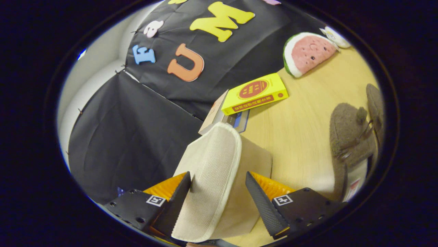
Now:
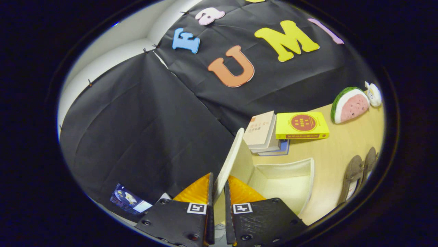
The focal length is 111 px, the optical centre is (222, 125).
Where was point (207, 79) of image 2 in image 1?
[170, 81]
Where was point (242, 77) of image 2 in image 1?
[196, 68]
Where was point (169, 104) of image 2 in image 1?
[146, 112]
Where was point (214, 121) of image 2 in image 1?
[189, 117]
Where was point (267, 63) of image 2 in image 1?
[211, 48]
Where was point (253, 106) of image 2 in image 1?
[216, 93]
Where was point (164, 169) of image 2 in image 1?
[155, 170]
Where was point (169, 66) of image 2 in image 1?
[139, 79]
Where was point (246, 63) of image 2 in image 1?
[194, 56]
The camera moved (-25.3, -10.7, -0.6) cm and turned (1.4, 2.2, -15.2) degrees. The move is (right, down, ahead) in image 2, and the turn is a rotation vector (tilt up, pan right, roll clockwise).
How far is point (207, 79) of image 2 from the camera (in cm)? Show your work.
Same point in image 1: (170, 81)
Lens distortion: too large to triangulate
Estimated depth ≈ 90.7 cm
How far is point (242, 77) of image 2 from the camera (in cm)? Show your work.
Same point in image 1: (196, 68)
Lens distortion: too large to triangulate
Estimated depth ≈ 75.7 cm
